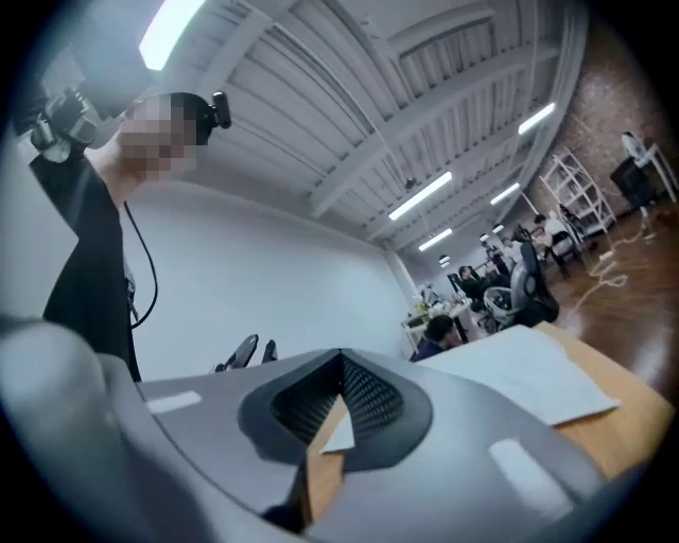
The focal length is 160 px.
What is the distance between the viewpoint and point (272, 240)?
1.67 metres

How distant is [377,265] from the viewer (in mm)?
3738

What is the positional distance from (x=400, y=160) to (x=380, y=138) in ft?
2.72

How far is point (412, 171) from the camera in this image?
8.264ft

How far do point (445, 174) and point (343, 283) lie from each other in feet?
7.50

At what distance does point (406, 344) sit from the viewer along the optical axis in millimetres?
2846

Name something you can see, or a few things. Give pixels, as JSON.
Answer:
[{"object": "cloth", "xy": [529, 377]}]

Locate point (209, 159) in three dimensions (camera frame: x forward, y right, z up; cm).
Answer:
(117.3, -136.6, 116.0)

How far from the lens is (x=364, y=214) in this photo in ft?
10.75

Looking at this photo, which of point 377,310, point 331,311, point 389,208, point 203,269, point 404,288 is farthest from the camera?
point 404,288

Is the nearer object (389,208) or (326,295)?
(326,295)

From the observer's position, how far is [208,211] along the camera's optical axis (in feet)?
3.88

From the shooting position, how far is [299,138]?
4.708ft

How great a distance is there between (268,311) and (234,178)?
149.7cm

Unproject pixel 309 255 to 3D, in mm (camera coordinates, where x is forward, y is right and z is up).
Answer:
(2029, -409, 206)

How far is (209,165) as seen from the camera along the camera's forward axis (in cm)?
121.9

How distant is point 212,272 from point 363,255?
2817mm

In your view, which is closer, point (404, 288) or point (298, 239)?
point (298, 239)
